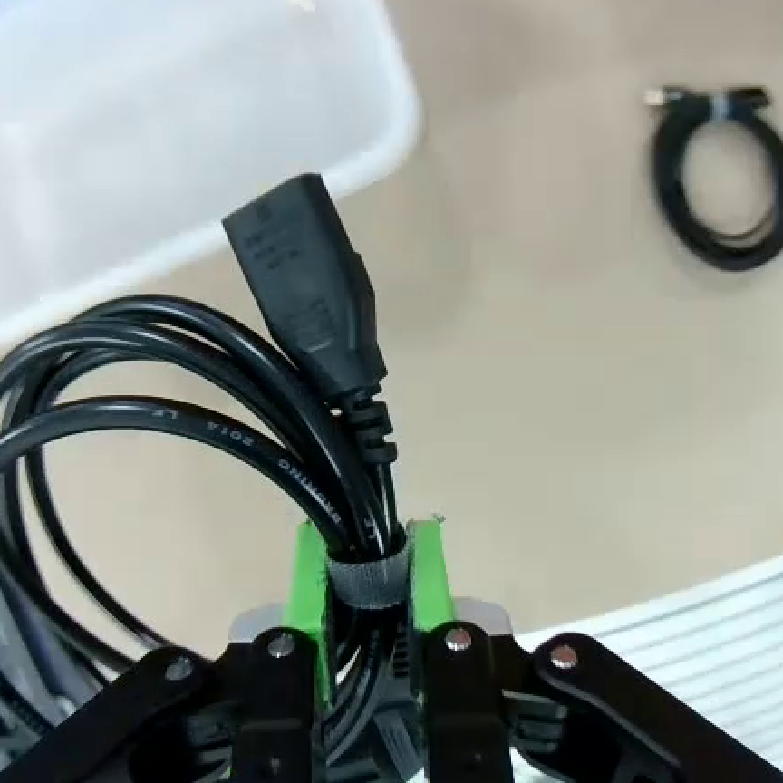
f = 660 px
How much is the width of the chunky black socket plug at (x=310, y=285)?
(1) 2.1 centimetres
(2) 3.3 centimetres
1
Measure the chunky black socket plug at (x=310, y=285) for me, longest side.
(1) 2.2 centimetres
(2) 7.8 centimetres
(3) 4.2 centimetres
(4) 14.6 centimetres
3
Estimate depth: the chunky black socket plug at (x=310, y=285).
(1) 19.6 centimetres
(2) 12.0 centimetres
2
